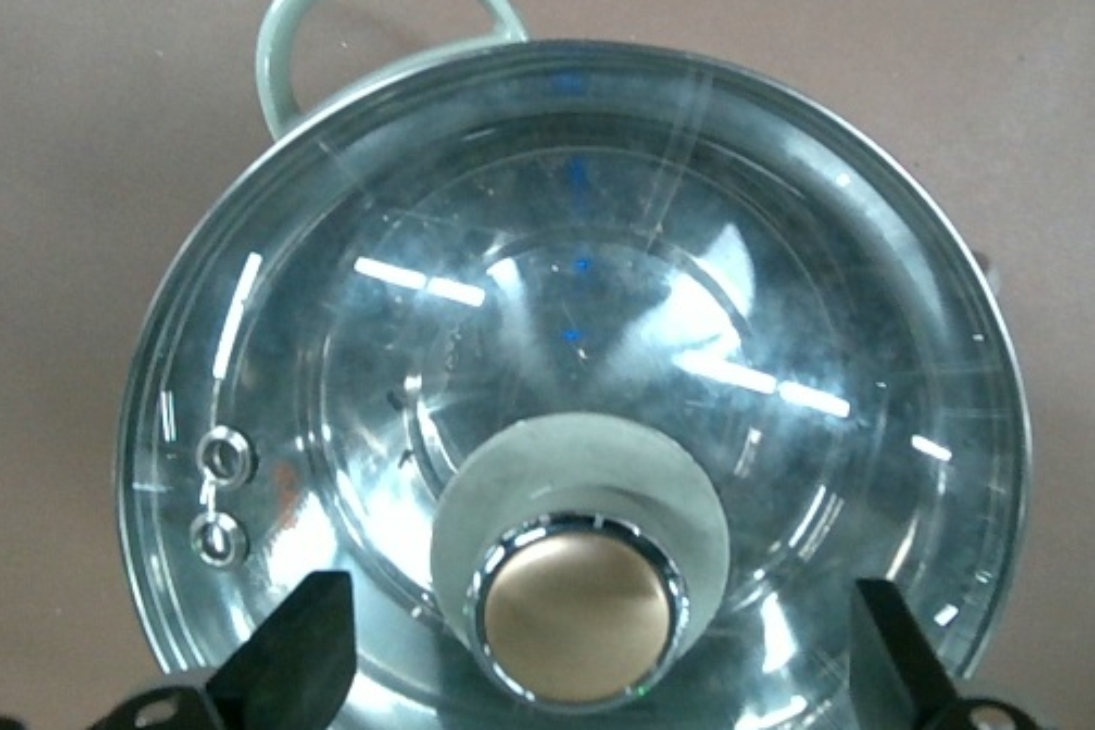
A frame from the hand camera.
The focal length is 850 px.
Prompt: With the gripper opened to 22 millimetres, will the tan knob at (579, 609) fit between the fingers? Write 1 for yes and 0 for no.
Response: 0

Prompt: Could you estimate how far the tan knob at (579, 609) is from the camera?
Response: About 6.4 inches from the camera.

